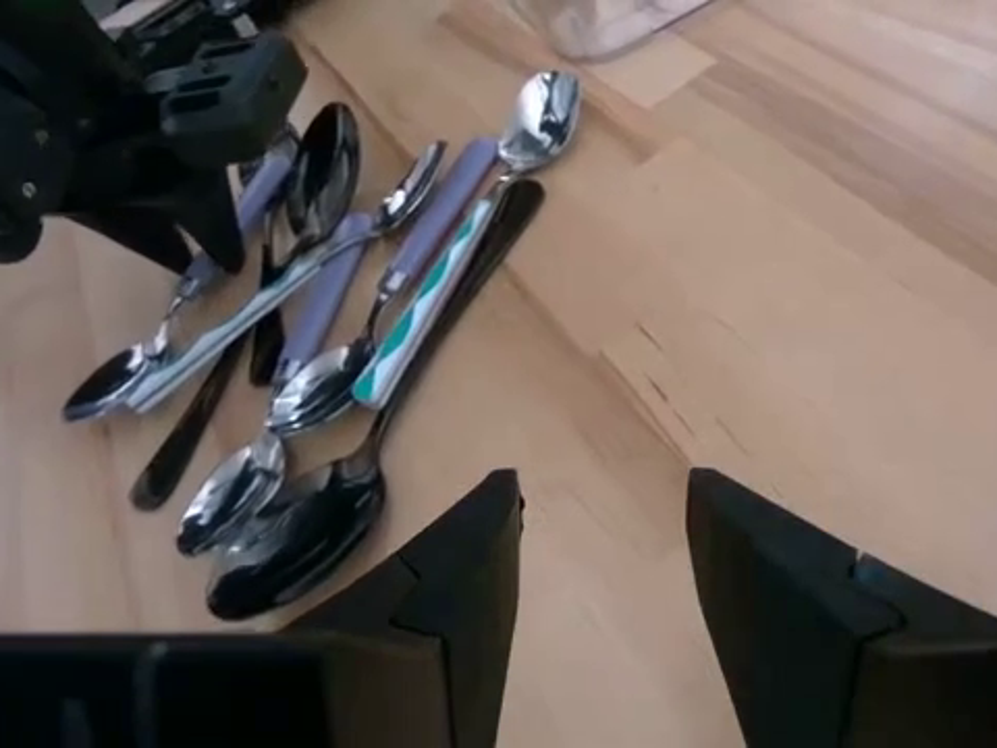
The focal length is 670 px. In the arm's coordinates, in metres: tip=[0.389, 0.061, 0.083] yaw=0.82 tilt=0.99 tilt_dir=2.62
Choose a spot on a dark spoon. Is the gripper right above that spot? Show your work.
Dark spoon: at (298, 539)
Where the gripper would land: (701, 629)
Offset right in the image: about -0.121 m
Offset up in the image: about 0.030 m
Image right, in the arm's axes = (cos(yaw), sin(yaw)) = (cos(0.82), sin(0.82)) = (0.682, 0.731)
Image up, in the arm's axes = (-sin(yaw), cos(yaw)) = (-0.731, 0.682)
Move = offset right * image right + offset up * image up = -0.121 * (0.682, 0.731) + 0.030 * (-0.731, 0.682) = (-0.104, -0.068) m
Target = tip + move = (0.389, 0.061) + (-0.104, -0.068) = (0.285, -0.007) m
Length of the move = sqrt((-0.104)^2 + (-0.068)^2) = 0.124 m
Lined up (within 0.02 m)? 0.124 >= 0.02, so no
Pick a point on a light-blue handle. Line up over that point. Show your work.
Light-blue handle: at (381, 375)
Where the gripper would land: (701, 629)
Offset right in the image: about -0.104 m
Offset up in the image: about 0.093 m
Image right, in the arm's axes = (cos(yaw), sin(yaw)) = (cos(0.82), sin(0.82)) = (0.682, 0.731)
Image up, in the arm's axes = (-sin(yaw), cos(yaw)) = (-0.731, 0.682)
Move = offset right * image right + offset up * image up = -0.104 * (0.682, 0.731) + 0.093 * (-0.731, 0.682) = (-0.139, -0.013) m
Target = tip + move = (0.389, 0.061) + (-0.139, -0.013) = (0.250, 0.048) m
Length of the move = sqrt((-0.139)^2 + (-0.013)^2) = 0.140 m
Lined up to begin with (within 0.02 m)? 0.140 >= 0.02, so no
